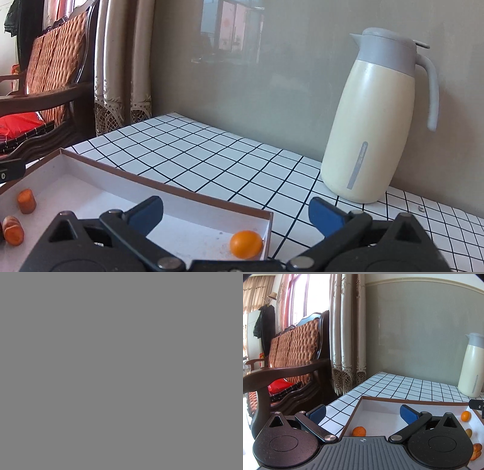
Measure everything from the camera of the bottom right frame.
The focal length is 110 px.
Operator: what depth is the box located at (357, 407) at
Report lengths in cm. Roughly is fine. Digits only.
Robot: 25
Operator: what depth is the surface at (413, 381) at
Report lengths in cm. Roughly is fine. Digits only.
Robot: 50
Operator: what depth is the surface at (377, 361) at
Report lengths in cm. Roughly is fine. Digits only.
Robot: 66
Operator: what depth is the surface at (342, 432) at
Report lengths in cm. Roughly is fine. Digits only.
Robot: 18
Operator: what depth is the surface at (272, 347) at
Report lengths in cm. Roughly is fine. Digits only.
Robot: 129
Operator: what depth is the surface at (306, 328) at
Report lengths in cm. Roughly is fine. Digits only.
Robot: 72
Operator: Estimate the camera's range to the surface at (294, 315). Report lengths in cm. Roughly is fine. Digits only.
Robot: 135
